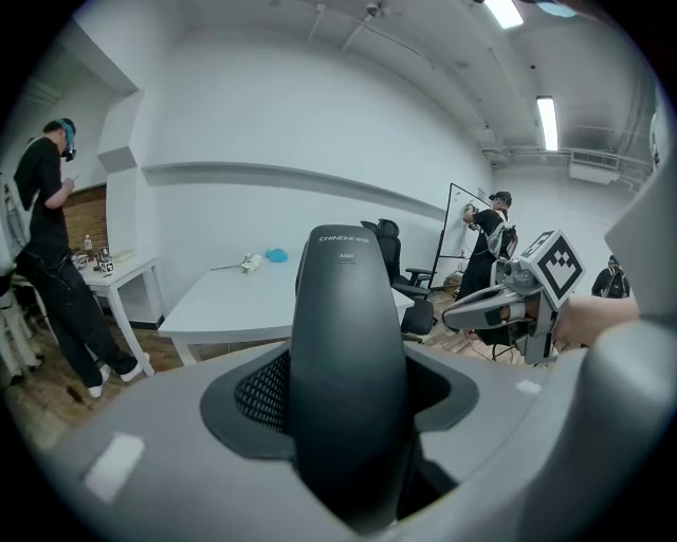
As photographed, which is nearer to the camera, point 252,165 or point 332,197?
point 252,165

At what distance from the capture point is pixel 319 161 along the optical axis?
1.22m

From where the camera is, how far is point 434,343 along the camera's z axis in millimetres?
1426

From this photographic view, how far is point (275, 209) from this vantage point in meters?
1.30

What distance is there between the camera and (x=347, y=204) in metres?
1.57

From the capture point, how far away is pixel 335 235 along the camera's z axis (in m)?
0.12

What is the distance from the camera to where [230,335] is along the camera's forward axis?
1.333 ft

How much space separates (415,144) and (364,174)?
0.90 m

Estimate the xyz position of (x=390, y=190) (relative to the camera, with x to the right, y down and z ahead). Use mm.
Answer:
(539, -854, 1579)

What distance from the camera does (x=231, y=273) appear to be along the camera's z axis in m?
0.78

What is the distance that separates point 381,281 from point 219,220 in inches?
59.83

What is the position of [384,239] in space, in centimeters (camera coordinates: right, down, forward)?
(41.3, -27.8, 146.7)

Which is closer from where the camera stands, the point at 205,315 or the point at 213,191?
the point at 205,315

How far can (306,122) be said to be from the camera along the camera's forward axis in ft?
3.49

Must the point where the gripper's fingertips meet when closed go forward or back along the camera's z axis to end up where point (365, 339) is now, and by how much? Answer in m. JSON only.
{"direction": "back", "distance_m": 0.027}

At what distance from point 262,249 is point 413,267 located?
1.97 meters

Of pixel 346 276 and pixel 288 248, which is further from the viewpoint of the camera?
pixel 288 248

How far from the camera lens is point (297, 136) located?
1.08 m

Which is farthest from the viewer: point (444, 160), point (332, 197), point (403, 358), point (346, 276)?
point (444, 160)

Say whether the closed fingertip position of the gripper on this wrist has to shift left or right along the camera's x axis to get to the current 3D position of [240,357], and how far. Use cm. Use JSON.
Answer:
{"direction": "left", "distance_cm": 6.2}

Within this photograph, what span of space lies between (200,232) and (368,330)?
5.239 ft

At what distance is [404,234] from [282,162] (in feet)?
5.33

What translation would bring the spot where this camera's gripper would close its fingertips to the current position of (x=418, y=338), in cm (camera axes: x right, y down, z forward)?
(78.4, 65.5, 135.7)

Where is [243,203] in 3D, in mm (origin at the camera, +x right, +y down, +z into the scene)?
(-822, -555, 1178)

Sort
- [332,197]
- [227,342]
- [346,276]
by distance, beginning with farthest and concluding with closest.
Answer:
[332,197], [227,342], [346,276]

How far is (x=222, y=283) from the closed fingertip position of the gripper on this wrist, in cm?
80.0

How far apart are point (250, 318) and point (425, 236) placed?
7.865 feet
